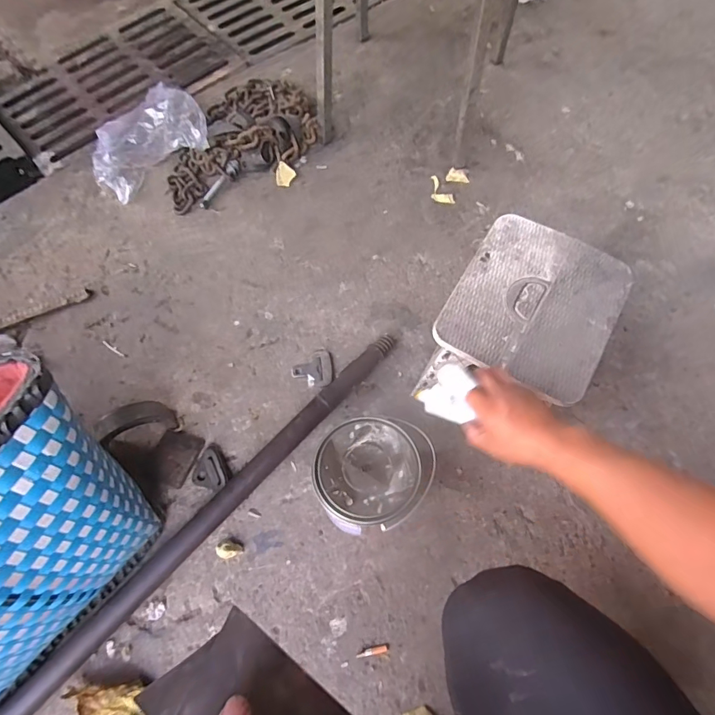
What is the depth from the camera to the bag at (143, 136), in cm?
103.5
